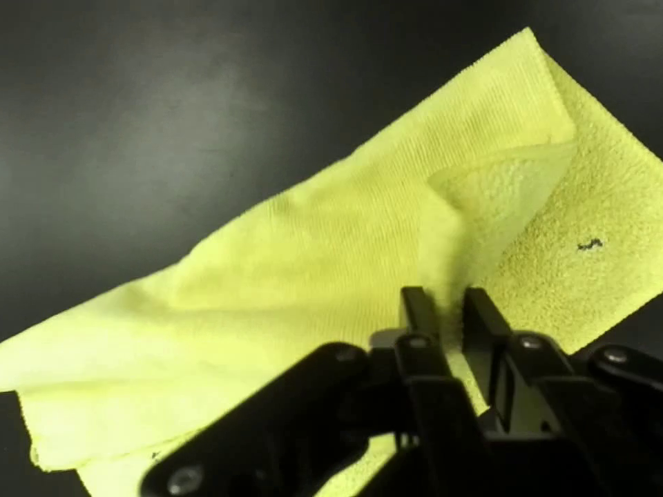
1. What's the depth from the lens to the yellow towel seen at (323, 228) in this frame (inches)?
10.1
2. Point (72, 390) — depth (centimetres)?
31.2
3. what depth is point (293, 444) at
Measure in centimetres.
10.0
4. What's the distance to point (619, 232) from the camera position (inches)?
8.6
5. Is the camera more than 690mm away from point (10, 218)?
Nope
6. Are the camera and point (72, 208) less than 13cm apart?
Nope
